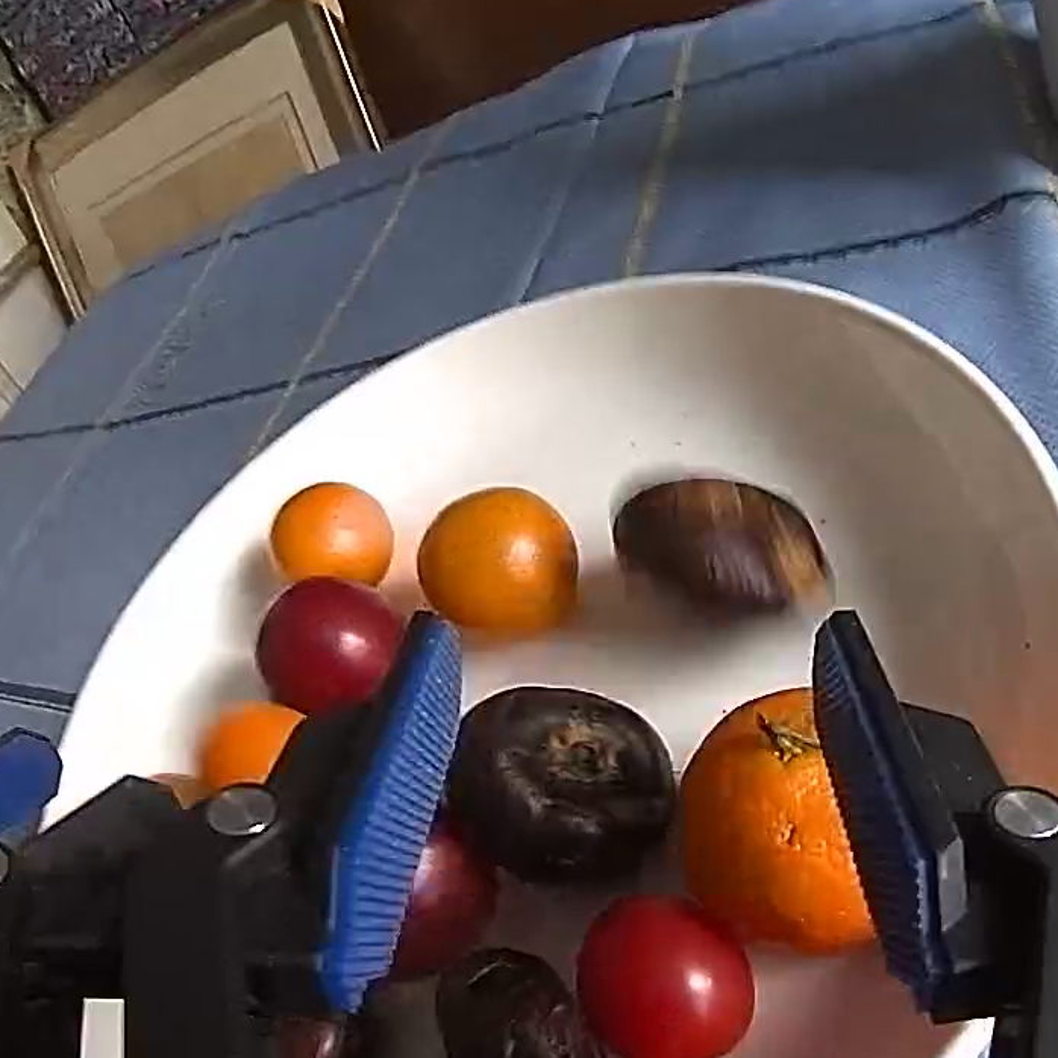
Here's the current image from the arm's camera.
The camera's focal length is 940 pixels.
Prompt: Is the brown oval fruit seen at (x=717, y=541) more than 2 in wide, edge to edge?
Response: Nope

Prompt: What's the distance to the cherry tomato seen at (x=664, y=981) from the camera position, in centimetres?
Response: Around 12.5 cm

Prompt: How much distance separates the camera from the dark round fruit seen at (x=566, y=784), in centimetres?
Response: Around 15.5 cm

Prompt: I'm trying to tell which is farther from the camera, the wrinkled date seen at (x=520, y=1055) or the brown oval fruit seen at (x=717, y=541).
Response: The brown oval fruit

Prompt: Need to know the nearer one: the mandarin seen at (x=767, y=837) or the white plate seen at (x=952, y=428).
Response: The mandarin

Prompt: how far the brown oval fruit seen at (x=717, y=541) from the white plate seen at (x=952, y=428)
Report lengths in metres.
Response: Around 0.056 m

